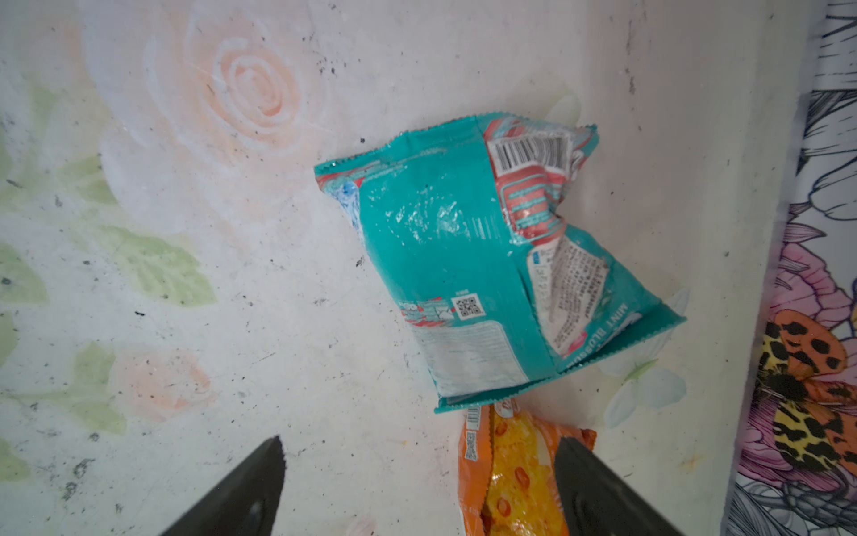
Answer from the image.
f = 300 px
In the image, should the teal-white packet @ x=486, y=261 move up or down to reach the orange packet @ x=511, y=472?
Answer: Down
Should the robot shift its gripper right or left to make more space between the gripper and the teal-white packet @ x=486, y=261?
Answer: Left
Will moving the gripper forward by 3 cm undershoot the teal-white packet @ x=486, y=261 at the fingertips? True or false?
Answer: True
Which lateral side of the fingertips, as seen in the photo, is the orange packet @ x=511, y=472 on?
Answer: Right
